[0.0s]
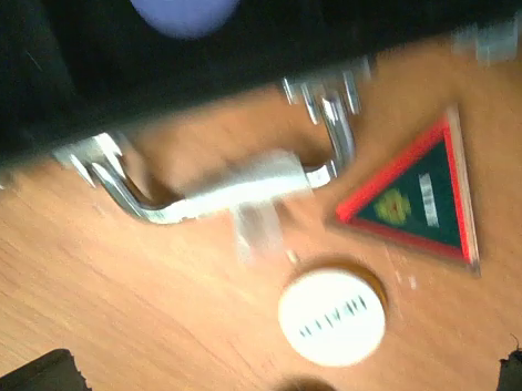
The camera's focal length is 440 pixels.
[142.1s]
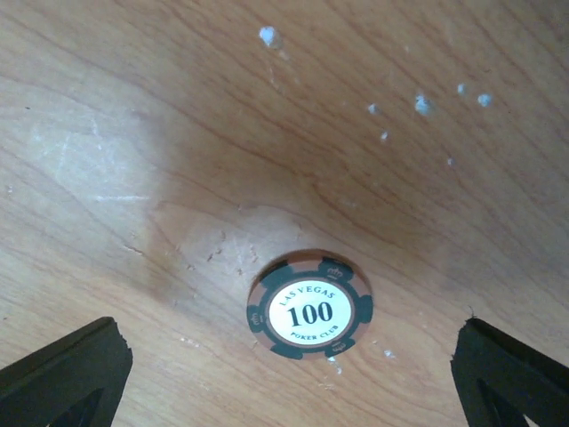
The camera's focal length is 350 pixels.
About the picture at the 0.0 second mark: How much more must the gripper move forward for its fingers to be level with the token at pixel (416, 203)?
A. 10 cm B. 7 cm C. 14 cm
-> A
